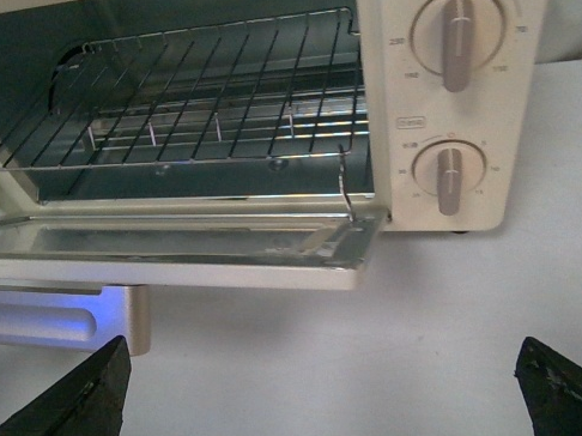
**Question:** Estimate how much forward motion is left before the fingertips come level with the oven located at (104, 110). [mm]
**Answer:** 352 millimeters forward.

**Question:** Lateral shift needed to align the end effector with the oven located at (104, 110) (mm)?
**Answer:** 162 millimeters left, roughly.

